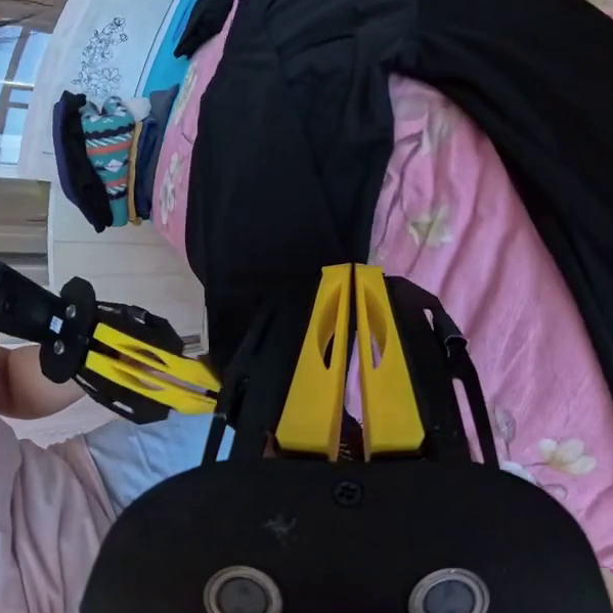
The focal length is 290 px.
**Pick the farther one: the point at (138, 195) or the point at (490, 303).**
the point at (138, 195)

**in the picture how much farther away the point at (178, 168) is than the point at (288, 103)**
279 millimetres

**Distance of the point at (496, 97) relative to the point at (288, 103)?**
225 millimetres

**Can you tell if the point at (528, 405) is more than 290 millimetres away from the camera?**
no

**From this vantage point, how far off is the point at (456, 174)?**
174 millimetres

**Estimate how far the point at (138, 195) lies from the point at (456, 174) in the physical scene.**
916 millimetres

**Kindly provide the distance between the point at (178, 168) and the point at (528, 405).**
694 millimetres

